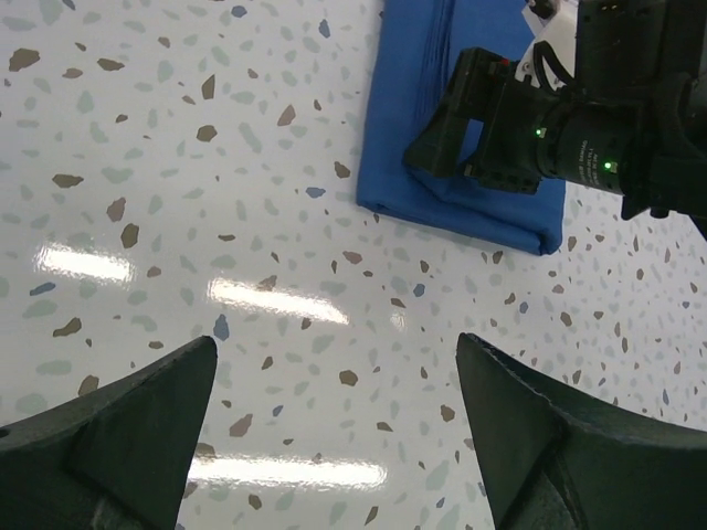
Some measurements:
What's the range from the camera to the surface at (72, 44)?
The camera is 34 centimeters from the surface at (72, 44).
Say the depth of the surface at (211, 71).
It's 39 centimeters away.
Please determine whether the surface at (326, 141) is closer to the camera than the surface at (18, 240).
no
i need the depth for the surface at (35, 381)
Roughly 30 centimeters.
Find the depth of the surface at (565, 462).
Roughly 7 centimeters from the viewpoint.
In this picture, how far from the camera is the surface at (434, 296)?
Looks like 45 centimeters.
